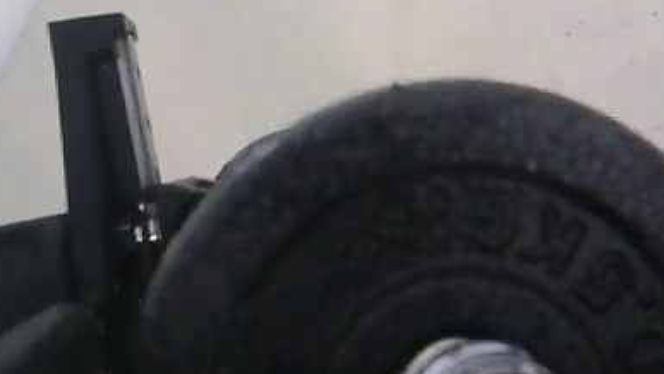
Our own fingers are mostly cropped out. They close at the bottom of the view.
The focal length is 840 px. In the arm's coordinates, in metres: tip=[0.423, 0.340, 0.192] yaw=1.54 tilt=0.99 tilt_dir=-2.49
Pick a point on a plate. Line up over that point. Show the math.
Plate: pixel (460, 225)
Going straight down, the gripper lands at: (434, 363)
Error right in the image ≈ 0.017 m
Error up in the image ≈ 0.015 m
Image right, in the arm's axes = (cos(yaw), sin(yaw)) = (cos(1.54), sin(1.54)) = (0.031, 1.000)
Image up, in the arm's axes = (-sin(yaw), cos(yaw)) = (-1.000, 0.031)
Move = error right × image right + error up × image up = 0.017 × (0.031, 1.000) + 0.015 × (-1.000, 0.031) = (-0.014, 0.017) m
Goal = tip + move = (0.423, 0.340) + (-0.014, 0.017) = (0.409, 0.357) m
Distance to move = √((-0.014)² + 0.017²) = 0.022 m
Already lined up (within 0.02 m)? 0.022 ≥ 0.02, so no
